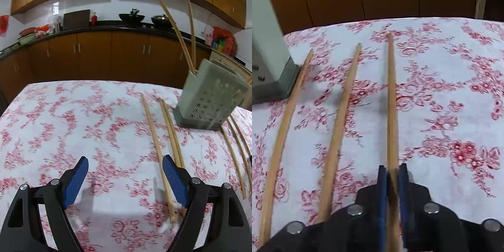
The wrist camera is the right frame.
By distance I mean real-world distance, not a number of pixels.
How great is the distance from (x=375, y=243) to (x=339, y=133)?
4.08 inches

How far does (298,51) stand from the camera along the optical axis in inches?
9.84

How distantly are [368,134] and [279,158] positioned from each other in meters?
0.080

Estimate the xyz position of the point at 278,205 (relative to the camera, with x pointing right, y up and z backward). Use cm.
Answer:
(-7.6, -6.0, -12.7)

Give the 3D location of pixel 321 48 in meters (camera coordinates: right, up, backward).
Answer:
(-0.078, 0.105, -0.245)

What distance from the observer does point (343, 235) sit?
6.5 centimetres

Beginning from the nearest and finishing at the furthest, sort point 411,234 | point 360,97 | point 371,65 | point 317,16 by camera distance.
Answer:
point 411,234 → point 360,97 → point 371,65 → point 317,16

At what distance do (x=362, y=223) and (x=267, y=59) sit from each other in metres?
0.167

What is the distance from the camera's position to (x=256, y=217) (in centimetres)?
12.1

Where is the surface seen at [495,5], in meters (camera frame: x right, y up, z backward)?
(0.868, 0.914, -1.073)

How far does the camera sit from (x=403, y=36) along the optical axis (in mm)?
239

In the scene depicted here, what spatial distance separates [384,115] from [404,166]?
6.0 centimetres

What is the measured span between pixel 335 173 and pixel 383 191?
0.177 ft

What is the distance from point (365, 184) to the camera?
0.430 feet

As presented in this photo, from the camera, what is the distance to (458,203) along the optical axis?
0.114 metres

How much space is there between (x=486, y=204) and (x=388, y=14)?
138.9 centimetres

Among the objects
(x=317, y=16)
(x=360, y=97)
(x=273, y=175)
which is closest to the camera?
(x=273, y=175)

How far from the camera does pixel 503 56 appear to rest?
0.663 feet

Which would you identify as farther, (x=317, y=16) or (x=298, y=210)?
(x=317, y=16)

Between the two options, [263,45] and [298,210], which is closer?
[298,210]

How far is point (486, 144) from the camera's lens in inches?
5.36

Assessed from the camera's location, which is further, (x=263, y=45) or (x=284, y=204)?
(x=263, y=45)

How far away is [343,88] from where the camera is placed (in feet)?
0.627
